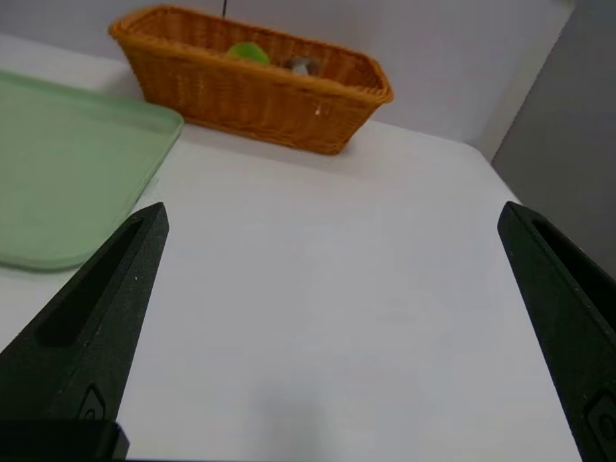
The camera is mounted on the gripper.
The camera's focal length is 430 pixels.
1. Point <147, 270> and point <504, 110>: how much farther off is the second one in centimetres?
53.4 centimeters.
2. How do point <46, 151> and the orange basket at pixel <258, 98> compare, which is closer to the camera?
Point <46, 151>.
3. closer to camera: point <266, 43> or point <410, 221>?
Point <410, 221>.
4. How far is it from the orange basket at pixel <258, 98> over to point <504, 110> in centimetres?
39.1 centimeters.
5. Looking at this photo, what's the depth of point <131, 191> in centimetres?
34.5 centimeters.
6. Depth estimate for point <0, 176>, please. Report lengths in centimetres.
31.8 centimeters.
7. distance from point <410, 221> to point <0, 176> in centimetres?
34.8 centimeters.
